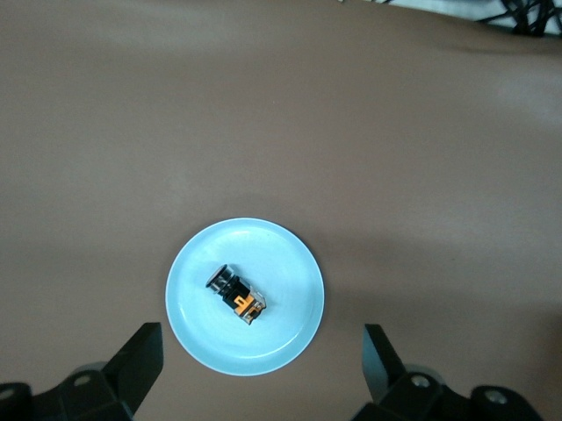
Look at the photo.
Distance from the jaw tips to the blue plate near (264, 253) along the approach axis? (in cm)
approximately 24.9cm

